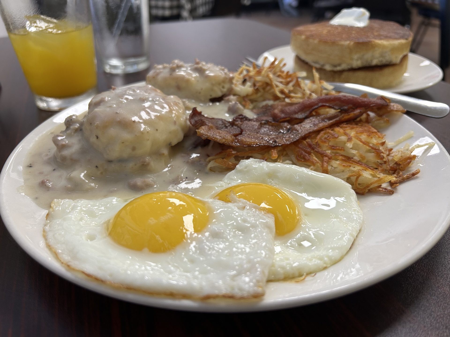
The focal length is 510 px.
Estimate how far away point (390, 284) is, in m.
0.26
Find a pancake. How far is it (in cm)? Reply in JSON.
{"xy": [351, 44], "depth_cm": 43.8}
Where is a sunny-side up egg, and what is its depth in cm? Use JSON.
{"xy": [166, 244], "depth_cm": 25.4}
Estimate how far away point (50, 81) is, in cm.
41.1
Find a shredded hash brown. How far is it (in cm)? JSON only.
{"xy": [323, 145], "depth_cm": 33.9}
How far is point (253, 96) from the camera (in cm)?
40.5
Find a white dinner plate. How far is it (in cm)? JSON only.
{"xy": [409, 82], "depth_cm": 45.4}
